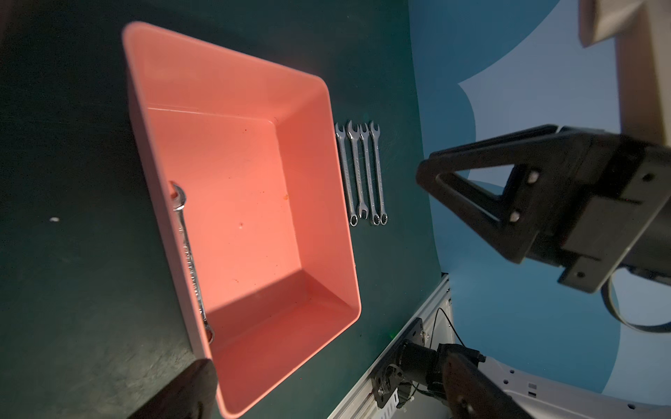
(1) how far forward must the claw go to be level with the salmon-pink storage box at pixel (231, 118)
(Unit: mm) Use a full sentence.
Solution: In the pointing direction, the distance still to close between the jaws and the salmon-pink storage box at pixel (231, 118) is 195 millimeters.
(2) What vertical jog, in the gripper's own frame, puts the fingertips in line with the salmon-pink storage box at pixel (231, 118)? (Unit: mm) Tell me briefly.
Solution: Move 64 millimeters up.
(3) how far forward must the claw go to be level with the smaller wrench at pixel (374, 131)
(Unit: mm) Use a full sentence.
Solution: In the pointing direction, the distance still to close between the jaws and the smaller wrench at pixel (374, 131) is 371 millimeters.
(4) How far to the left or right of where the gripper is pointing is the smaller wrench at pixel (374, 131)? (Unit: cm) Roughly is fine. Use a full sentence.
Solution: Compared with the fingertips, the smaller wrench at pixel (374, 131) sits off to the side by 7 centimeters to the right.
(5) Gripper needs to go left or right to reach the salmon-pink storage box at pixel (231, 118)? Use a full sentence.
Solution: Measured against the claw, the salmon-pink storage box at pixel (231, 118) lies left.
